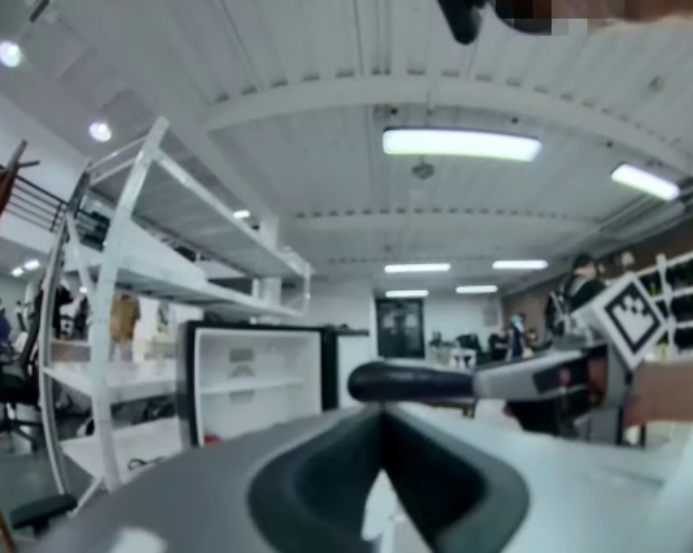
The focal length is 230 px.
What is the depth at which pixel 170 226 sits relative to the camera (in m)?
1.310

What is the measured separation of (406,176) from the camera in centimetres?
237.2

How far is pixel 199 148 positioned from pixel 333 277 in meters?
3.942

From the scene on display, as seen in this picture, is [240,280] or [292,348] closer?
[292,348]

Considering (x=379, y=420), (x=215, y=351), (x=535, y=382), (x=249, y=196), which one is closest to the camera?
(x=379, y=420)

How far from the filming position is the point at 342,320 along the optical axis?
5.345 metres

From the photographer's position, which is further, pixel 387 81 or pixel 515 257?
pixel 515 257

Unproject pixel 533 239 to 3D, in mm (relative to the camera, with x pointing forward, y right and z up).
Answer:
(3431, 3346, 706)

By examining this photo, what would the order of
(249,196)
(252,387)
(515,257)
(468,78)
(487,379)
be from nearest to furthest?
1. (487,379)
2. (252,387)
3. (468,78)
4. (249,196)
5. (515,257)

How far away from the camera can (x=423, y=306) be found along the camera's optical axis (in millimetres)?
5233

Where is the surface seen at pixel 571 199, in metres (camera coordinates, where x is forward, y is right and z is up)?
(2.270, 2.994, 1.105)

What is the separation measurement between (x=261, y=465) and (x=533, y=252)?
213.06 inches

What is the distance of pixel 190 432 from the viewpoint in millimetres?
450

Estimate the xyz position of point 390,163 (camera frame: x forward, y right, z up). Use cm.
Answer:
(221.2, 42.4, 114.2)

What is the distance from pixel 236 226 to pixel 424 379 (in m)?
1.373

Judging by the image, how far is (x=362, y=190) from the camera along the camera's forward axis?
2677 mm

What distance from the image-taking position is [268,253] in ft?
5.881

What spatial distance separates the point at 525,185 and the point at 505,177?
0.345 meters

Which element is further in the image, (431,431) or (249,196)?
(249,196)

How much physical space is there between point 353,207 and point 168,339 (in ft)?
12.113

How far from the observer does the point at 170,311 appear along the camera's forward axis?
364.0cm

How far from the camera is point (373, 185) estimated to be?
2583mm

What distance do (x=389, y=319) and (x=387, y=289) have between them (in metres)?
0.686
